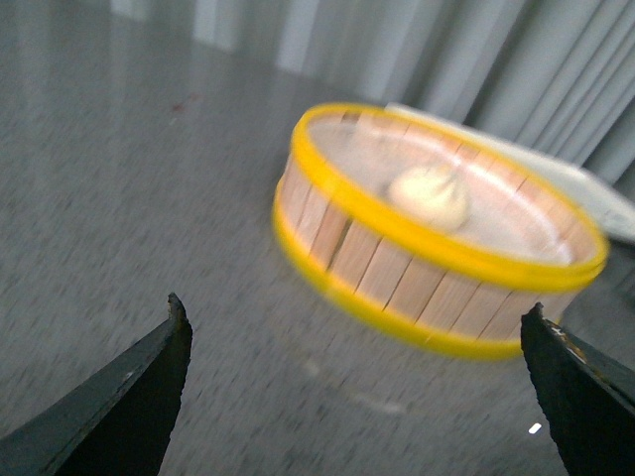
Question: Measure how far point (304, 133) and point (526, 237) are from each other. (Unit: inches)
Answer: approximately 7.8 inches

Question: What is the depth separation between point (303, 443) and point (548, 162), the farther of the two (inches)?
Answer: approximately 21.8 inches

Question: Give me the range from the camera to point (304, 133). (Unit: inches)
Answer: approximately 9.7 inches

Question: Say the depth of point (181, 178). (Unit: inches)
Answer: approximately 11.5 inches

